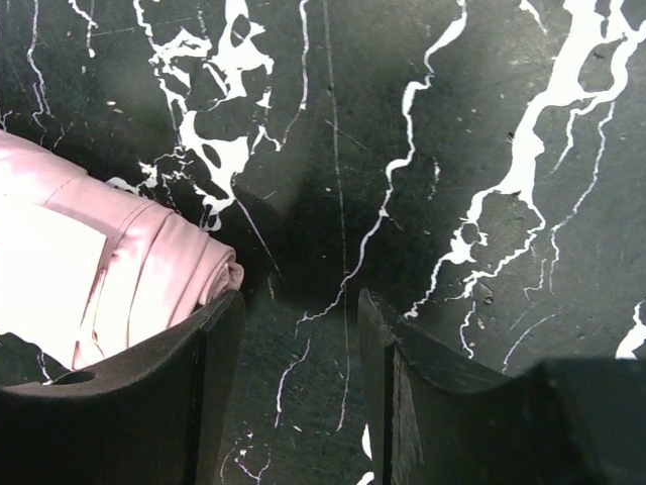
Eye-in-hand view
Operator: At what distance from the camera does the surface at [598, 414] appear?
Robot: 3.1 centimetres
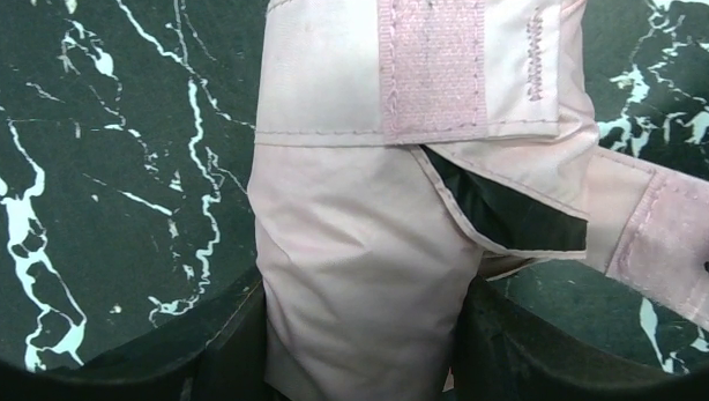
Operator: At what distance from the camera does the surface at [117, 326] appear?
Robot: 17.6 centimetres
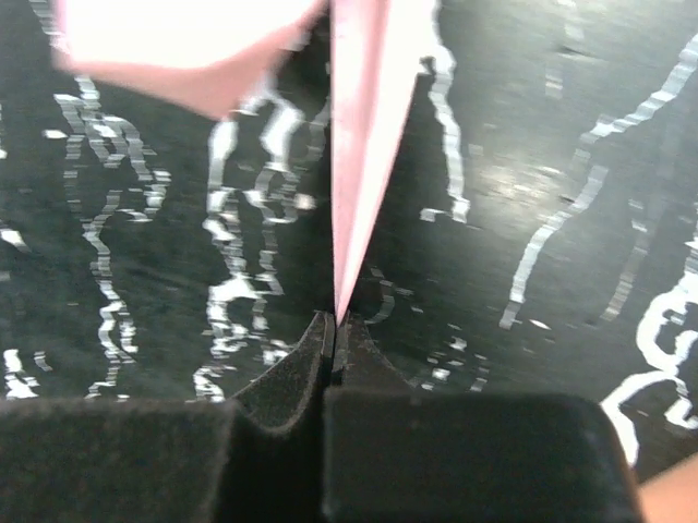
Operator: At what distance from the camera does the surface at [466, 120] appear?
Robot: 11.7 centimetres
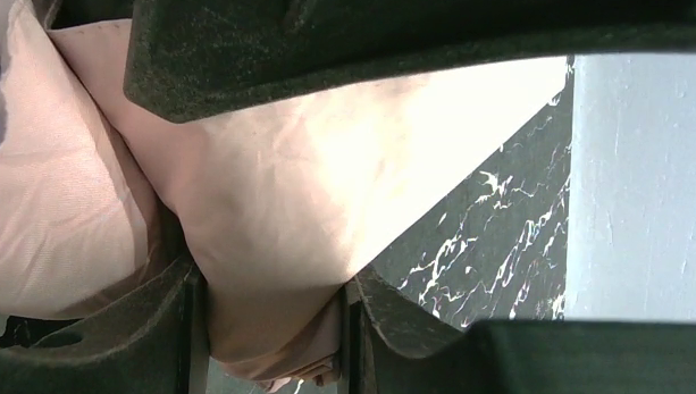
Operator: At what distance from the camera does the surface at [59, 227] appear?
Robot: 8.8 centimetres
